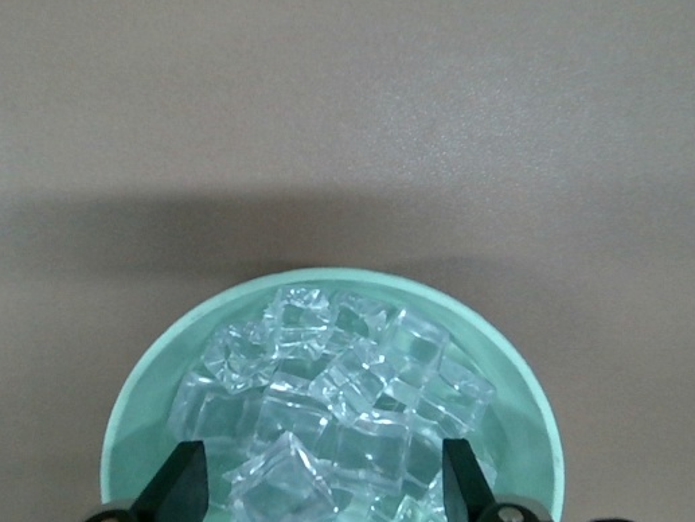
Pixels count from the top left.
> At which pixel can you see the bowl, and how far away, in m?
(x=140, y=402), 0.156 m
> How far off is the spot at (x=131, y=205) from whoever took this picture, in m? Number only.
0.191
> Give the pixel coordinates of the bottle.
Bottle not found.
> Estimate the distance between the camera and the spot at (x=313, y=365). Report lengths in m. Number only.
0.174
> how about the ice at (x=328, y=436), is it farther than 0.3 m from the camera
No.
